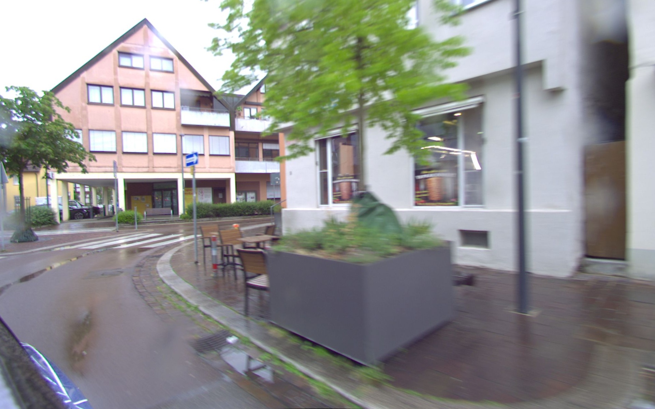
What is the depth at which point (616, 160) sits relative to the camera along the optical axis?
5273 millimetres

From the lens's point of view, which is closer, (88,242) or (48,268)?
(48,268)

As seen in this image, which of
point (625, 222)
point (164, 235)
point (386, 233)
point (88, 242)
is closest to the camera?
point (386, 233)

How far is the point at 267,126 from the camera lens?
4.41 metres

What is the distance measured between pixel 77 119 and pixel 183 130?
6801 millimetres

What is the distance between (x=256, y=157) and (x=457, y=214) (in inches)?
1110

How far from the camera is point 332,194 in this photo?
8999mm

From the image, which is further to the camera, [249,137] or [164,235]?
[249,137]

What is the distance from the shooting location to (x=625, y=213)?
5.25 m

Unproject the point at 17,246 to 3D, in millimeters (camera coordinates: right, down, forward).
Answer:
(-11057, 1536, 12331)

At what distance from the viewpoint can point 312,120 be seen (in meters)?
2.85

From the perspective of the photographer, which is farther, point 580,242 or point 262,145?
point 262,145

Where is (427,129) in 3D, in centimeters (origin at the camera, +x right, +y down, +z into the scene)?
(144, -98, 463)

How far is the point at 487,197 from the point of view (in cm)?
618

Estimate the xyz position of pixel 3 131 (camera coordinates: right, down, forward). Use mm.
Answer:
(-12221, -2673, 13065)

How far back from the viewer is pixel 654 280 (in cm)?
479

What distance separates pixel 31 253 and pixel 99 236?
4.69 meters

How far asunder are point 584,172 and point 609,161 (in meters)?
0.35

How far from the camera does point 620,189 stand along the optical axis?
5.26 metres

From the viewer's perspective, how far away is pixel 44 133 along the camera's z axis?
13.7 m

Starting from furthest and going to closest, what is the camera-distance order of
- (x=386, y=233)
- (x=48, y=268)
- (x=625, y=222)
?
(x=48, y=268), (x=625, y=222), (x=386, y=233)

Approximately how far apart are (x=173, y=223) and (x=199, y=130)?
7516 millimetres

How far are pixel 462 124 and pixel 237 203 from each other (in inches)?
906
